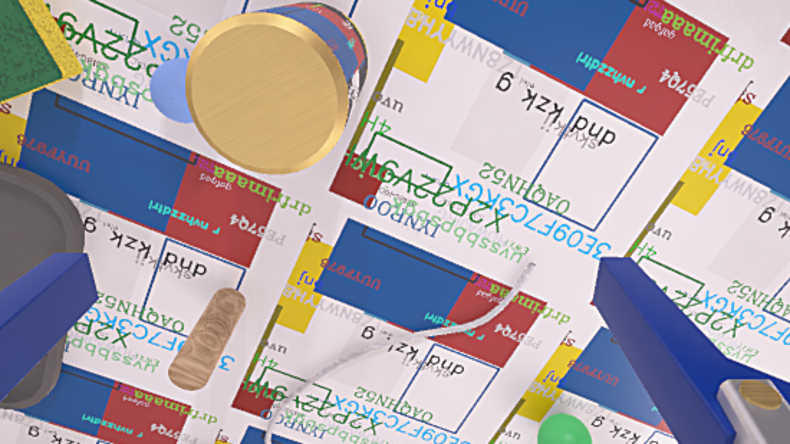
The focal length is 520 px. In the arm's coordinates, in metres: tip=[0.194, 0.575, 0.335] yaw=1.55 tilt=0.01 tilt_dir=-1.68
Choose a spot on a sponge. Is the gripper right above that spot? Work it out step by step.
Sponge: at (5, 39)
Where the gripper would land: (389, 77)
Error right in the image ≈ -0.210 m
Error up in the image ≈ 0.022 m
Image right, in the arm's axes = (cos(yaw), sin(yaw)) = (cos(1.55), sin(1.55)) = (0.021, 1.000)
Image up, in the arm's axes = (-sin(yaw), cos(yaw)) = (-1.000, 0.021)
Move = error right × image right + error up × image up = -0.210 × (0.021, 1.000) + 0.022 × (-1.000, 0.021) = (-0.026, -0.210) m
Target = tip + move = (0.194, 0.575) + (-0.026, -0.210) = (0.168, 0.365) m
Distance to move = √((-0.026)² + (-0.210)²) = 0.212 m
Lined up (within 0.02 m)? 0.212 ≥ 0.02, so no
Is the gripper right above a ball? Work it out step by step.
Ball: at (171, 89)
Where the gripper would land: (389, 77)
Error right in the image ≈ -0.119 m
Error up in the image ≈ -0.002 m
Image right, in the arm's axes = (cos(yaw), sin(yaw)) = (cos(1.55), sin(1.55)) = (0.021, 1.000)
Image up, in the arm's axes = (-sin(yaw), cos(yaw)) = (-1.000, 0.021)
Move = error right × image right + error up × image up = -0.119 × (0.021, 1.000) + (-0.002) × (-1.000, 0.021) = (0.000, -0.119) m
Target = tip + move = (0.194, 0.575) + (0.000, -0.119) = (0.194, 0.456) m
Distance to move = √(0.000² + (-0.119)²) = 0.119 m
Lined up (within 0.02 m)? 0.119 ≥ 0.02, so no
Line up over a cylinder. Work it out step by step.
Cylinder: at (207, 341)
Where the gripper would land: (389, 77)
Error right in the image ≈ -0.113 m
Error up in the image ≈ -0.155 m
Image right, in the arm's axes = (cos(yaw), sin(yaw)) = (cos(1.55), sin(1.55)) = (0.021, 1.000)
Image up, in the arm's axes = (-sin(yaw), cos(yaw)) = (-1.000, 0.021)
Move = error right × image right + error up × image up = -0.113 × (0.021, 1.000) + (-0.155) × (-1.000, 0.021) = (0.153, -0.116) m
Target = tip + move = (0.194, 0.575) + (0.153, -0.116) = (0.347, 0.459) m
Distance to move = √(0.153² + (-0.116)²) = 0.192 m
Lined up to begin with (within 0.02 m)? 0.192 ≥ 0.02, so no
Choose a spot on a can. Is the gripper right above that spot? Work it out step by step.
Can: at (276, 85)
Where the gripper would land: (389, 77)
Error right in the image ≈ -0.040 m
Error up in the image ≈ 0.016 m
Image right, in the arm's axes = (cos(yaw), sin(yaw)) = (cos(1.55), sin(1.55)) = (0.021, 1.000)
Image up, in the arm's axes = (-sin(yaw), cos(yaw)) = (-1.000, 0.021)
Move = error right × image right + error up × image up = -0.040 × (0.021, 1.000) + 0.016 × (-1.000, 0.021) = (-0.017, -0.040) m
Target = tip + move = (0.194, 0.575) + (-0.017, -0.040) = (0.177, 0.535) m
Distance to move = √((-0.017)² + (-0.040)²) = 0.043 m
Lined up (within 0.02 m)? 0.043 ≥ 0.02, so no
